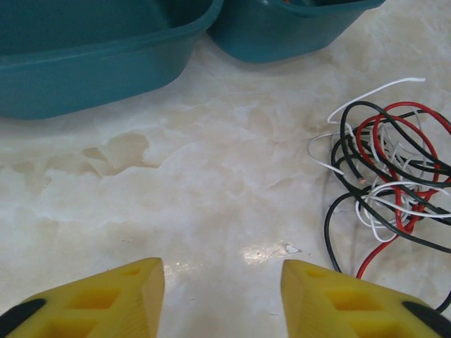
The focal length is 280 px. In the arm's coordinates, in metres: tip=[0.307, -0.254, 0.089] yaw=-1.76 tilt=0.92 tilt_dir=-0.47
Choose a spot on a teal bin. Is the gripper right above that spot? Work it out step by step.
Teal bin: at (79, 54)
Spot straight below the gripper: (177, 279)
Gap right in the image ≈ -0.062 m
Gap up in the image ≈ 0.084 m
Image right, in the arm's axes = (cos(yaw), sin(yaw)) = (cos(-1.76), sin(-1.76)) = (-0.188, -0.982)
Image up, in the arm's axes = (-sin(yaw), cos(yaw)) = (0.982, -0.188)
Move = gap right × image right + gap up × image up = -0.062 × (-0.188, -0.982) + 0.084 × (0.982, -0.188) = (0.094, 0.045) m
New position = tip + move = (0.307, -0.254) + (0.094, 0.045) = (0.401, -0.209) m
Length of the move = √(0.094² + 0.045²) = 0.104 m
Lined up (within 0.02 m)? 0.104 ≥ 0.02, so no
